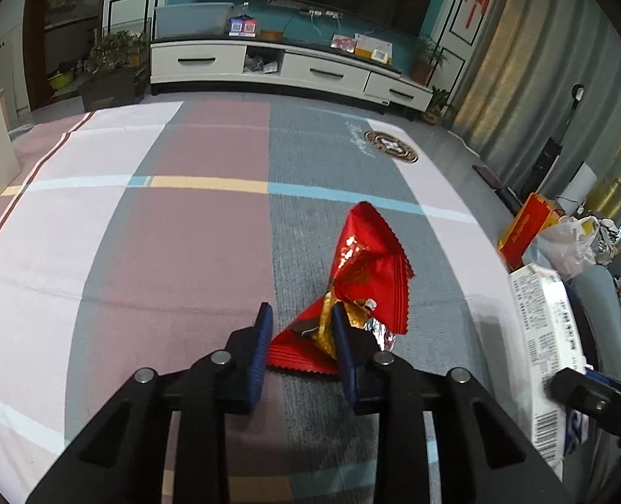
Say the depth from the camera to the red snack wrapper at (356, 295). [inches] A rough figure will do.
Roughly 5in.
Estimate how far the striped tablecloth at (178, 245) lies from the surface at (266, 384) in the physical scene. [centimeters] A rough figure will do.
Somewhere around 10cm.
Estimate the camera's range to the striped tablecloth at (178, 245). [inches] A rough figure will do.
6in, roughly.
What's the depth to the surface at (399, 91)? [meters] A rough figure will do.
It's roughly 1.58m from the lens.
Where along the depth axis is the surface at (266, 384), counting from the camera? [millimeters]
Roughly 116mm from the viewpoint.
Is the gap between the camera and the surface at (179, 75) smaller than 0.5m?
No.
